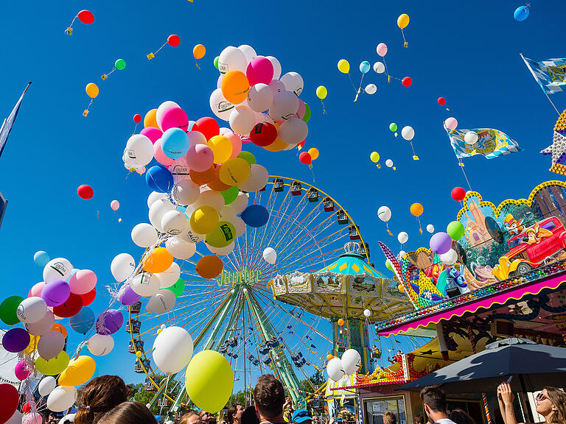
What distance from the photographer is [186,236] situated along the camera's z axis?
446 cm

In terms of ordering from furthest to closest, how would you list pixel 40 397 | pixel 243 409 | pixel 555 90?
pixel 555 90
pixel 40 397
pixel 243 409

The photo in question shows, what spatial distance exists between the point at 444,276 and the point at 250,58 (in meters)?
5.36

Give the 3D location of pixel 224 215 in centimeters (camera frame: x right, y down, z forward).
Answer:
(-70, 4, 460)

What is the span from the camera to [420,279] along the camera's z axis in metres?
7.96

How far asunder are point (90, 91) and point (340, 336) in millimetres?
15132

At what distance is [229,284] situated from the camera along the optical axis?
15375mm

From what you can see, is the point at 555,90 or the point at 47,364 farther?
the point at 555,90

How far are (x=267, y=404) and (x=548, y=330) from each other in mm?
7336

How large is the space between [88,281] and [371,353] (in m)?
14.6

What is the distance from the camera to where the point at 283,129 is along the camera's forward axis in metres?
4.58

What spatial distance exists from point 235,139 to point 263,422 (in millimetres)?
3199

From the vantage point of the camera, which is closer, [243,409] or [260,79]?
[243,409]

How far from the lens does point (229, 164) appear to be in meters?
4.28

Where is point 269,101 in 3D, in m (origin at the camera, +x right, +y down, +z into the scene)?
(-0.15, -1.25, 4.34)

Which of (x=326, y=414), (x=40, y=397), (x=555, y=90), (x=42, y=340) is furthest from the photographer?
(x=326, y=414)

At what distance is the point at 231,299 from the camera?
15078mm

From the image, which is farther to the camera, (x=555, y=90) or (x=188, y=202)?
(x=555, y=90)

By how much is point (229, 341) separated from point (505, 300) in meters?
11.3

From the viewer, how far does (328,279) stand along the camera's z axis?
16.4 meters

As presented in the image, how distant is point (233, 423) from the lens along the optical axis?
384 cm

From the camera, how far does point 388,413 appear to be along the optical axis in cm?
497

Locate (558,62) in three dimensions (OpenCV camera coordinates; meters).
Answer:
(4.69, -2.55, 6.52)
